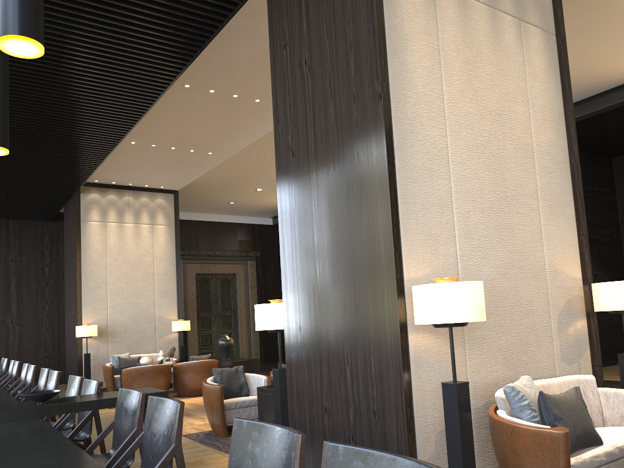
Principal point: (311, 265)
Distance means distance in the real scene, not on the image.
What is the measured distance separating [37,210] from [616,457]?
39.6 ft

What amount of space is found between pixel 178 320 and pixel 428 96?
886 cm

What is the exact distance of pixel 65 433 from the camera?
394 centimetres

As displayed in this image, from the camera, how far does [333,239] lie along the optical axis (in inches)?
141

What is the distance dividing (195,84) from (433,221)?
14.8 feet

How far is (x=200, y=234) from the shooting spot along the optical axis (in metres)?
15.3

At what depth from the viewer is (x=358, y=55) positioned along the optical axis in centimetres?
339

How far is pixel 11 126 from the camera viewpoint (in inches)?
279

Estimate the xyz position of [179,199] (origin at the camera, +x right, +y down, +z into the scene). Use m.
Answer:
(-3.34, -1.67, 13.60)

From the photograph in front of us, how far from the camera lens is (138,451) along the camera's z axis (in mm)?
5251

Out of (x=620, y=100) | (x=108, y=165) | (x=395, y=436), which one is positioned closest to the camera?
(x=395, y=436)

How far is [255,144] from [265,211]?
236 inches

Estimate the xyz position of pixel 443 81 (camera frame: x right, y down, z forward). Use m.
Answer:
(0.87, -1.22, 3.57)

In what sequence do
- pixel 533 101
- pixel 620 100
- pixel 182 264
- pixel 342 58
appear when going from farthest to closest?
pixel 182 264
pixel 620 100
pixel 533 101
pixel 342 58

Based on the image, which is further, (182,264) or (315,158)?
(182,264)

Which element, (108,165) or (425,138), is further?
(108,165)

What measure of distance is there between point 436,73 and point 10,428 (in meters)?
3.26

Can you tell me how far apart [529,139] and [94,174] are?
8.57 metres

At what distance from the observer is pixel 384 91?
127 inches

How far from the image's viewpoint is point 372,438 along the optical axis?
325cm

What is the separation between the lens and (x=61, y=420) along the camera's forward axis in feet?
13.5

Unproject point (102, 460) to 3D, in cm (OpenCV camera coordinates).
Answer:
(-120, 111, 307)
